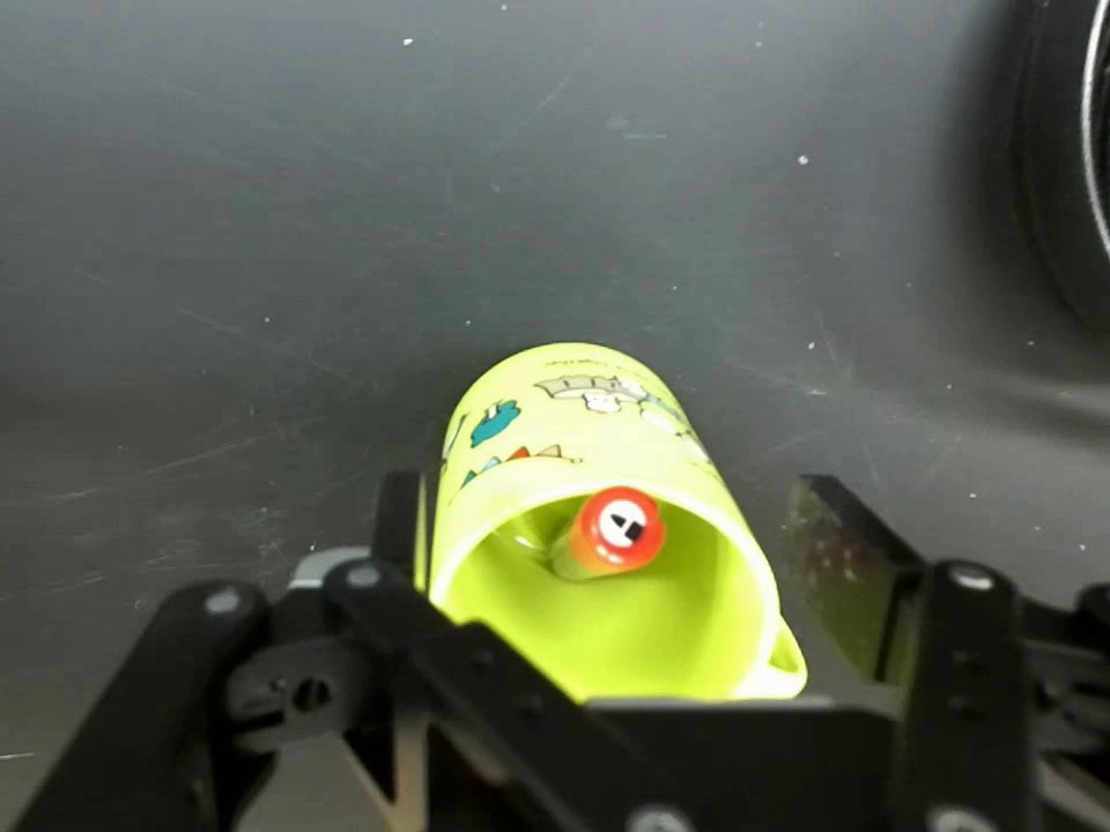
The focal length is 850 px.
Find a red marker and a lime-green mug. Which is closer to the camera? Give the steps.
Red marker: pixel (609, 544), depth ~ 17.2 cm
Lime-green mug: pixel (569, 429), depth ~ 21.5 cm
Compare the depths: 17.2 < 21.5
Answer: red marker
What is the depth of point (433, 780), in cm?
10.0
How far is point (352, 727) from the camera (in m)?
0.12
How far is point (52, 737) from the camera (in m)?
0.36
